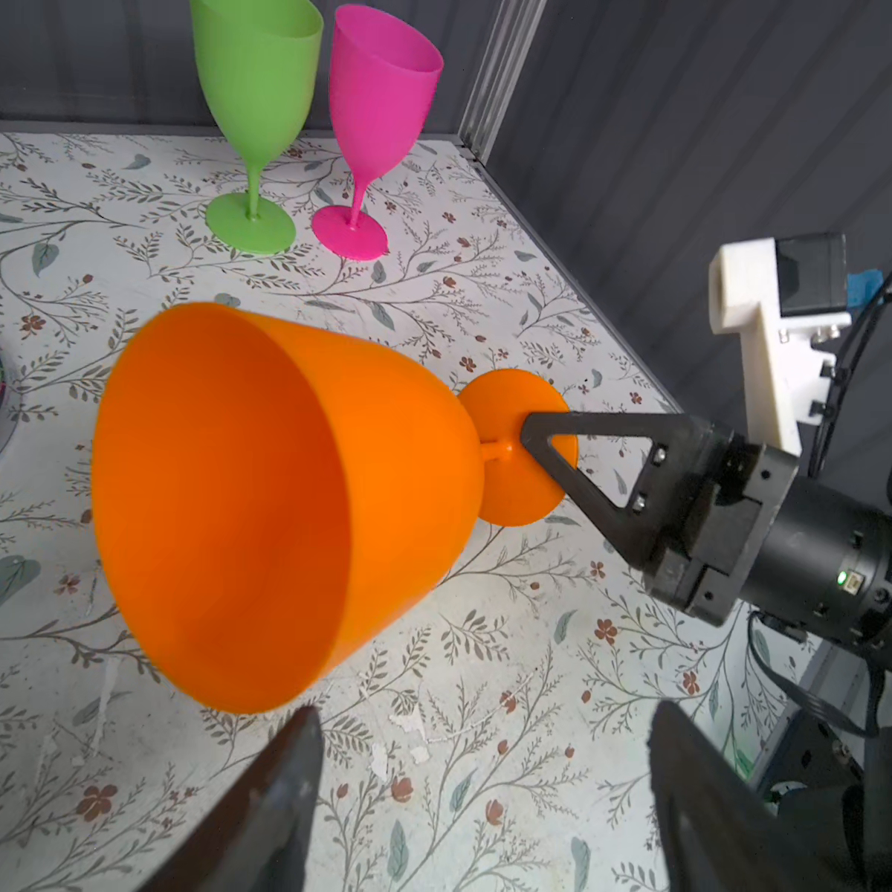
From the camera's view, to reach the squat green plastic goblet at <254, 39>, which way must the pink plastic goblet at <388, 85> travel horizontally?
a: left
b: right
=> a
Should the gripper move up or down in the image if it needs to get closer to the squat green plastic goblet at <254, 39>?
a: down
b: up
=> b
Would the gripper fingertips overshoot the squat green plastic goblet at <254, 39> given a forward move of 400 mm?
a: No
b: Yes
=> b
